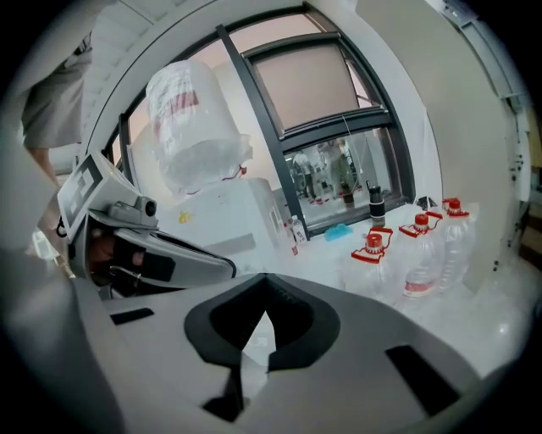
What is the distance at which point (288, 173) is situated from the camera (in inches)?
31.40

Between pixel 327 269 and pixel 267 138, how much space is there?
34.13 inches

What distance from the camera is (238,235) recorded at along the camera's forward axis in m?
0.235

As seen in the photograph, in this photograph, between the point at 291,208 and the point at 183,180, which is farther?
the point at 291,208

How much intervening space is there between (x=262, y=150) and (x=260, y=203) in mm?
755

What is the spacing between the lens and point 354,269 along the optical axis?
423 millimetres

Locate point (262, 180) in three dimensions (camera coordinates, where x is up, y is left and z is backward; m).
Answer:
(0.067, 0.013, -0.253)

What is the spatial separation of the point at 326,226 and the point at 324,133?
2.106 feet

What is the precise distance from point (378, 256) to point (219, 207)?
519 millimetres

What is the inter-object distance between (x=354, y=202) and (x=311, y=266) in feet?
2.618

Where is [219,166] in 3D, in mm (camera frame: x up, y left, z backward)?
(120, 128, -306)

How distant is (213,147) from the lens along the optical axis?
0.908 ft

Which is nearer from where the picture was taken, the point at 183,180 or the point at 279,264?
the point at 279,264

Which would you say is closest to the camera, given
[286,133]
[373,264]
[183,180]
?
[183,180]

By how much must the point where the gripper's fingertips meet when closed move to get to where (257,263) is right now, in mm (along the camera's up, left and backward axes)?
(-53, 19, -150)

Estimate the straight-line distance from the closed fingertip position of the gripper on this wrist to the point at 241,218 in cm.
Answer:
13.5

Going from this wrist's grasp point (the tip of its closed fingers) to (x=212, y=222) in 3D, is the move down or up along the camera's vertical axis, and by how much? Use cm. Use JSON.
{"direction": "up", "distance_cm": 3.5}

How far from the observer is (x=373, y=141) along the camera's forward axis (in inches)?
34.51

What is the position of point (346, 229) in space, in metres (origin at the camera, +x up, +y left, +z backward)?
(-0.110, -0.522, -0.778)

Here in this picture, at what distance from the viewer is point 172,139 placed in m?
0.249

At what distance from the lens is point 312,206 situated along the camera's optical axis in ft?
3.640

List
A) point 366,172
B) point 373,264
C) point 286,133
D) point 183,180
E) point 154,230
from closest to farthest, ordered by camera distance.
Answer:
point 154,230, point 183,180, point 373,264, point 286,133, point 366,172

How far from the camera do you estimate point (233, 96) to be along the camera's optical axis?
0.756 m

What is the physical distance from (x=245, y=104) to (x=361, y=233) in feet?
3.920

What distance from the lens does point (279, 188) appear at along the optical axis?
34.90 inches

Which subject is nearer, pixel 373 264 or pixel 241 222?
pixel 241 222

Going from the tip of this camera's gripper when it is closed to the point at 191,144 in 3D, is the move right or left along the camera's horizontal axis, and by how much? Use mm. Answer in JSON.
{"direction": "left", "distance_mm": 181}
